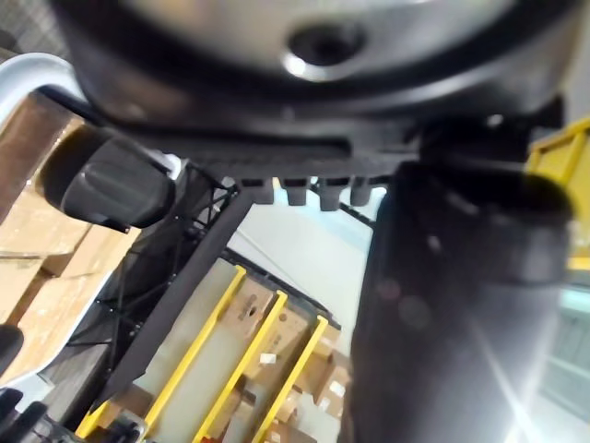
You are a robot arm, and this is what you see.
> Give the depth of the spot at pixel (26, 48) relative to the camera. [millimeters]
723 mm
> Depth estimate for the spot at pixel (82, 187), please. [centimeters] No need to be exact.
42 cm
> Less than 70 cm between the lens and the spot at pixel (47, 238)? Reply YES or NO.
YES
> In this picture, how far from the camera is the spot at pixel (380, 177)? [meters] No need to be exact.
0.08 m
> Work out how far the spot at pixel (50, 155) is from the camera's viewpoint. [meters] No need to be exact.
0.36 m
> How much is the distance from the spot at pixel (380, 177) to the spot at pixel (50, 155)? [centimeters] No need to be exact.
46 cm
